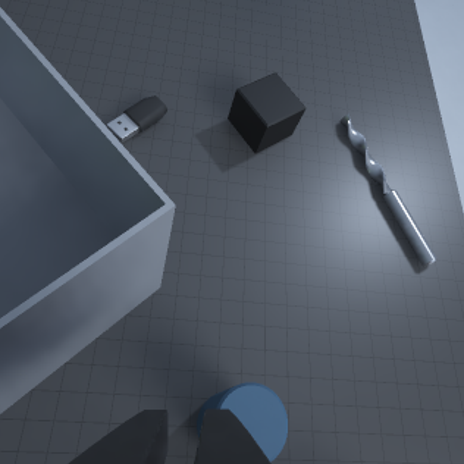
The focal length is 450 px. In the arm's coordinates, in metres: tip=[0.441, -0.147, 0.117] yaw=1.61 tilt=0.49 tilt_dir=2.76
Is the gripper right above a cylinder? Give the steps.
Cylinder: pixel (254, 414)
Spot straight below the gripper: (168, 429)
Gap right in the image: about 0.025 m
Gap up in the image: about 0.004 m
Image right, in the arm's axes = (cos(yaw), sin(yaw)) = (cos(1.61), sin(1.61)) = (-0.039, 0.999)
Image up, in the arm's axes = (-sin(yaw), cos(yaw)) = (-0.999, -0.039)
Move = gap right * image right + gap up * image up = 0.025 * (-0.039, 0.999) + 0.004 * (-0.999, -0.039) = (-0.005, 0.025) m
Goal = tip + move = (0.441, -0.147) + (-0.005, 0.025) = (0.436, -0.122) m
Distance to move = sqrt((-0.005)^2 + 0.025^2) = 0.025 m
Lined up (within 0.02 m)? 0.025 >= 0.02, so no
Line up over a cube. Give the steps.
Cube: pixel (265, 112)
Spot straight below the gripper: (168, 429)
Gap right in the image: about 0.040 m
Gap up in the image: about 0.146 m
Image right, in the arm's axes = (cos(yaw), sin(yaw)) = (cos(1.61), sin(1.61)) = (-0.039, 0.999)
Image up, in the arm's axes = (-sin(yaw), cos(yaw)) = (-0.999, -0.039)
Move = gap right * image right + gap up * image up = 0.040 * (-0.039, 0.999) + 0.146 * (-0.999, -0.039) = (-0.147, 0.034) m
Goal = tip + move = (0.441, -0.147) + (-0.147, 0.034) = (0.294, -0.113) m
Distance to move = sqrt((-0.147)^2 + 0.034^2) = 0.151 m
Already lined up (within 0.02 m)? 0.151 >= 0.02, so no
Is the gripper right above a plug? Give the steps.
Plug: pixel (137, 118)
Spot straight below the gripper: (168, 429)
Gap right in the image: about -0.026 m
Gap up in the image: about 0.146 m
Image right, in the arm's axes = (cos(yaw), sin(yaw)) = (cos(1.61), sin(1.61)) = (-0.039, 0.999)
Image up, in the arm's axes = (-sin(yaw), cos(yaw)) = (-0.999, -0.039)
Move = gap right * image right + gap up * image up = -0.026 * (-0.039, 0.999) + 0.146 * (-0.999, -0.039) = (-0.145, -0.032) m
Goal = tip + move = (0.441, -0.147) + (-0.145, -0.032) = (0.296, -0.179) m
Distance to move = sqrt((-0.145)^2 + (-0.032)^2) = 0.148 m
Lined up (within 0.02 m)? 0.148 >= 0.02, so no
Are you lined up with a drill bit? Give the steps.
Drill bit: pixel (391, 197)
Spot straight below the gripper: (168, 429)
Gap right in the image: about 0.117 m
Gap up in the image: about 0.114 m
Image right, in the arm's axes = (cos(yaw), sin(yaw)) = (cos(1.61), sin(1.61)) = (-0.039, 0.999)
Image up, in the arm's axes = (-sin(yaw), cos(yaw)) = (-0.999, -0.039)
Move = gap right * image right + gap up * image up = 0.117 * (-0.039, 0.999) + 0.114 * (-0.999, -0.039) = (-0.118, 0.112) m
Goal = tip + move = (0.441, -0.147) + (-0.118, 0.112) = (0.323, -0.035) m
Distance to move = sqrt((-0.118)^2 + 0.112^2) = 0.163 m
Lined up (within 0.02 m)? 0.163 >= 0.02, so no
